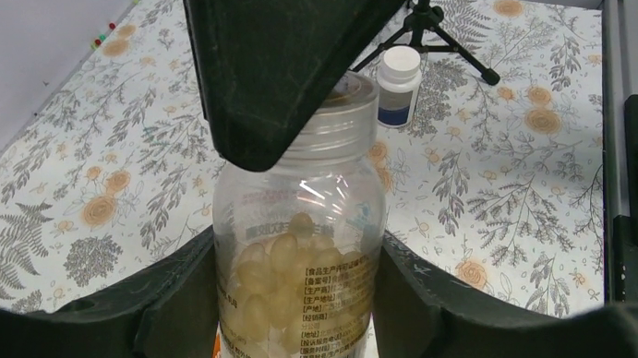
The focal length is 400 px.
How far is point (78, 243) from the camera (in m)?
0.438
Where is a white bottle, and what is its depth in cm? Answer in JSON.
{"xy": [399, 76], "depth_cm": 41.9}
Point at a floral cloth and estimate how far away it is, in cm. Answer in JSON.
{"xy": [86, 203], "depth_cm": 46.5}
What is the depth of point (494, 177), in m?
0.435
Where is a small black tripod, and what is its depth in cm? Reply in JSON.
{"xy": [426, 16], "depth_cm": 48.5}
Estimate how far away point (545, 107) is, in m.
0.479
